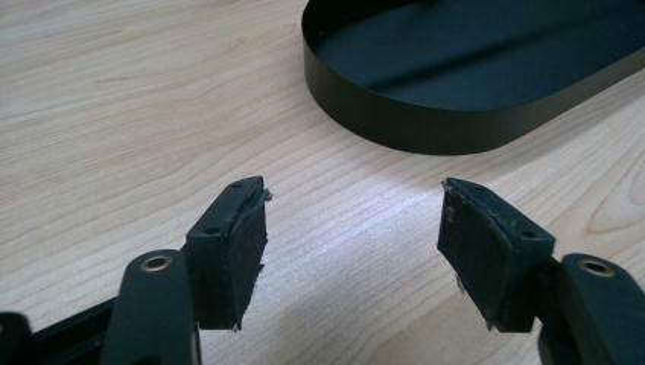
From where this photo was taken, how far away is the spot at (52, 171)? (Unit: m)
0.165 m
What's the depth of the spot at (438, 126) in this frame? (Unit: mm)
153 mm
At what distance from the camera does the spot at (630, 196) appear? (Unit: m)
0.153 m
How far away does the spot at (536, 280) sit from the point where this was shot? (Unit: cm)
6.8 cm
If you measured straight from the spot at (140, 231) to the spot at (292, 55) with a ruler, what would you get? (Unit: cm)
14.6 cm
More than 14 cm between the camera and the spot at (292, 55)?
Yes
